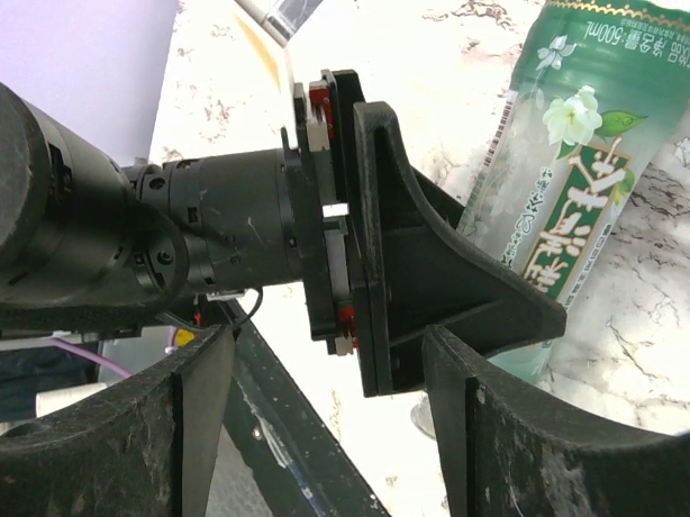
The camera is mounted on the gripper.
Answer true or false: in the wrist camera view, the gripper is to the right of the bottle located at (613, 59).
false

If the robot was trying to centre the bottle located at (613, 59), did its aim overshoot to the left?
yes

